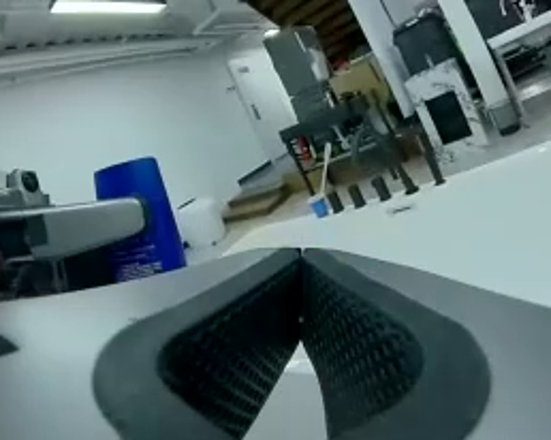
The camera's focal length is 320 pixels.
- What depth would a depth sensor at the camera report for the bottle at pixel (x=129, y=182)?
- About 0.21 m.
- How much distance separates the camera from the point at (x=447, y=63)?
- About 2.19 m.
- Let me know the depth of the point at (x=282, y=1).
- About 3.80 m.
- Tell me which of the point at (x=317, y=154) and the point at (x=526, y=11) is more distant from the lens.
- The point at (x=317, y=154).
